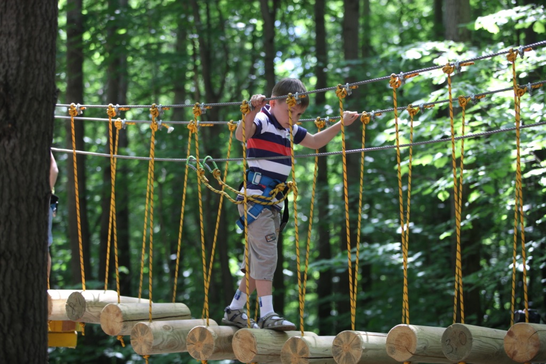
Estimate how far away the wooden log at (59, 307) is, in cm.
689.8
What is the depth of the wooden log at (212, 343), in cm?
561.7
